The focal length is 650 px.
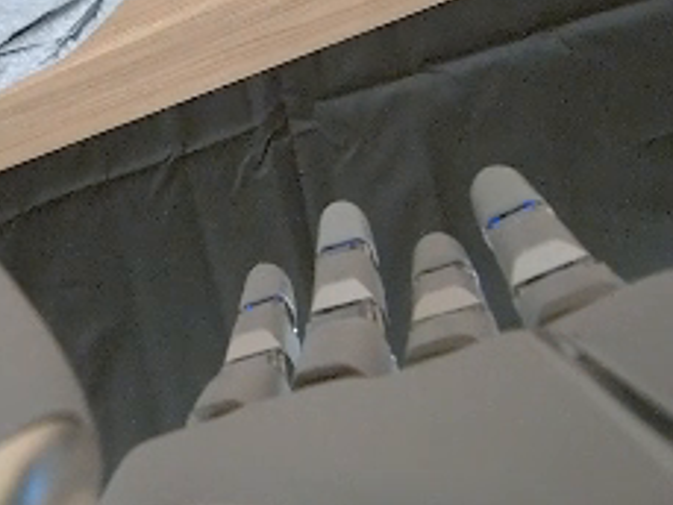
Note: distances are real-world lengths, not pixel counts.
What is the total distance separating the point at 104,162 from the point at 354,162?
0.25 metres

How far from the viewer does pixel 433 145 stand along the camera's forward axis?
58.8cm

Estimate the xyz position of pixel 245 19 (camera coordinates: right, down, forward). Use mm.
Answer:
(-70, -165, 500)

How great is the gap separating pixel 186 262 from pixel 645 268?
1.158 ft

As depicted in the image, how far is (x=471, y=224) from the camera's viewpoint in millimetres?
578

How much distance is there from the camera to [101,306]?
626mm

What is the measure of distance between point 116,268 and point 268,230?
16.0 cm

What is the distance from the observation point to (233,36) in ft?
1.72

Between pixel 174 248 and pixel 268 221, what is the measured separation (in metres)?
0.10

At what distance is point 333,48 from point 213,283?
22.3 cm

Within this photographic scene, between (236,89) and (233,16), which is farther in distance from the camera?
(236,89)

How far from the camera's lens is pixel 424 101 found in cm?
59.1

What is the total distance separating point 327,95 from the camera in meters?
0.60

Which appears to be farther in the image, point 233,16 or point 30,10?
point 233,16

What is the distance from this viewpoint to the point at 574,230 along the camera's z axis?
22.53 inches

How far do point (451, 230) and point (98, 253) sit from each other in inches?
12.83

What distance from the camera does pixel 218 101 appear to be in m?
0.62

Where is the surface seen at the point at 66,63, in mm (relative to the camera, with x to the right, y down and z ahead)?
(-206, -137, 468)

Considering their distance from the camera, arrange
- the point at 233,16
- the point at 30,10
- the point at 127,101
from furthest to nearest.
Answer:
the point at 127,101, the point at 233,16, the point at 30,10

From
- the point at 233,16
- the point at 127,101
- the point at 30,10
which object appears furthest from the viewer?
the point at 127,101

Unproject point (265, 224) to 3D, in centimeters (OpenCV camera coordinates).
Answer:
(-6.7, -2.4, 60.5)

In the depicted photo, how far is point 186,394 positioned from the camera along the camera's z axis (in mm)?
609

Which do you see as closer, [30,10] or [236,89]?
[30,10]
